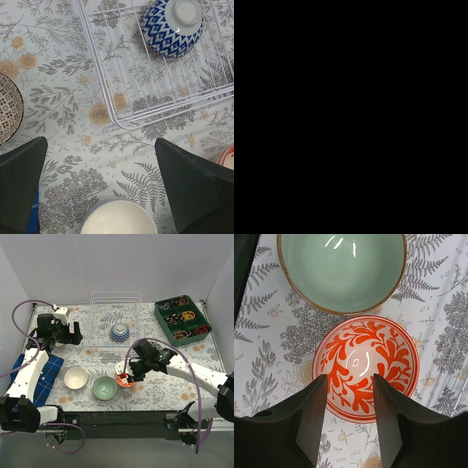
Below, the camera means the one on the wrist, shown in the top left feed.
which is nearer, the surface at (158, 189) or the surface at (223, 194)
Answer in a sentence.
=> Weighing the surface at (158, 189) against the surface at (223, 194) for camera distance, the nearer is the surface at (223, 194).
What's the distance between the dish rack @ (179, 83) and the surface at (200, 227)? Report lengths in metres. Answer in a sentence.
=> Between the dish rack @ (179, 83) and the surface at (200, 227), the distance is 0.341 m.
I want to know how far the surface at (185, 132) is from the surface at (223, 194). Report lengths in metres. Answer in a sentence.
=> Measured in 3D, the distance from the surface at (185, 132) to the surface at (223, 194) is 0.331 m.
